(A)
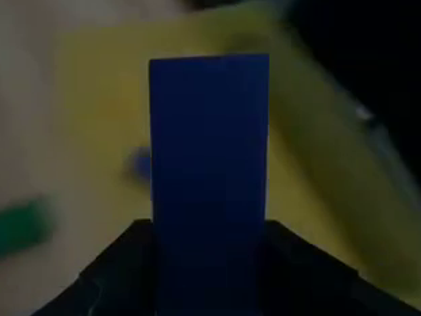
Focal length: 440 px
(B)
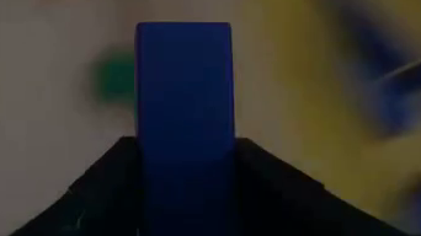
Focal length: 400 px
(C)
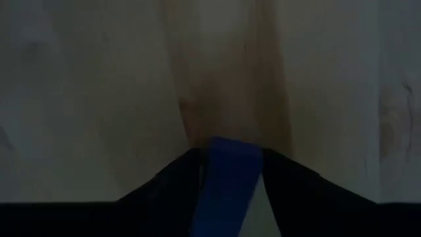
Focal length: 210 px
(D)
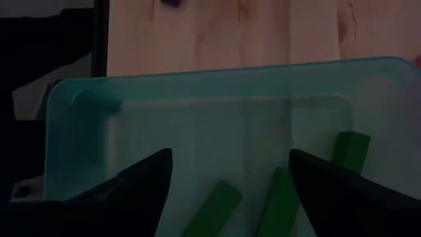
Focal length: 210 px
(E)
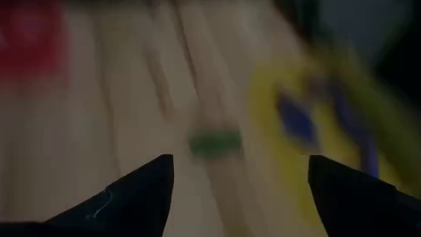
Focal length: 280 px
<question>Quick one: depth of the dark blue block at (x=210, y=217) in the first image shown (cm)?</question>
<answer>9.3</answer>
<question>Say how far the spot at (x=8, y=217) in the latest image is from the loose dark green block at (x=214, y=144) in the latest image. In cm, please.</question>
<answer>27.3</answer>
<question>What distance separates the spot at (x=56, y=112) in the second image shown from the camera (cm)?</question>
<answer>19.7</answer>
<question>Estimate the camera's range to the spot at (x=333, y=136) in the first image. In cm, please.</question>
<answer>35.1</answer>
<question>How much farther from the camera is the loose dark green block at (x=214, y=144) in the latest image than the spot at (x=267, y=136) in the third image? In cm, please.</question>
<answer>31.6</answer>
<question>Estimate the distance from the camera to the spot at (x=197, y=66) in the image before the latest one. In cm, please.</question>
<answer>21.6</answer>
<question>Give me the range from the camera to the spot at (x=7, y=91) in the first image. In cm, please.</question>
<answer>30.6</answer>
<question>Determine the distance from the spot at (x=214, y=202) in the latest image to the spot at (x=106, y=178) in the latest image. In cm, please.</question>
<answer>14.7</answer>
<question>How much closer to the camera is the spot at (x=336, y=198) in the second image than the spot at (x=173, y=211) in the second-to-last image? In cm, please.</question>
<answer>12.6</answer>
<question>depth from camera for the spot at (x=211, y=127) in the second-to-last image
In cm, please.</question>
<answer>20.6</answer>
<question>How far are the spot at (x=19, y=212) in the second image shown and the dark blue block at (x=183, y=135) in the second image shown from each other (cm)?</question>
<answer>12.3</answer>
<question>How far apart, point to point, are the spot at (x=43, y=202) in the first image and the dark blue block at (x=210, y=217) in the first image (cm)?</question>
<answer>21.4</answer>
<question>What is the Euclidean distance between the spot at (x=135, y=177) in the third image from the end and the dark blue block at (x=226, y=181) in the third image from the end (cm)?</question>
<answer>4.9</answer>
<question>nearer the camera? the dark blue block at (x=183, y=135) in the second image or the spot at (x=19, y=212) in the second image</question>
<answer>dark blue block at (x=183, y=135) in the second image</answer>
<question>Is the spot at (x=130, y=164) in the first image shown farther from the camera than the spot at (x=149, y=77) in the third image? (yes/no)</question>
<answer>yes</answer>
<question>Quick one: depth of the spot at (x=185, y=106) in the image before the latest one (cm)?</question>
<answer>21.4</answer>
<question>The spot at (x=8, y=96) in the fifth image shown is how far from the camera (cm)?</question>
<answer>43.2</answer>
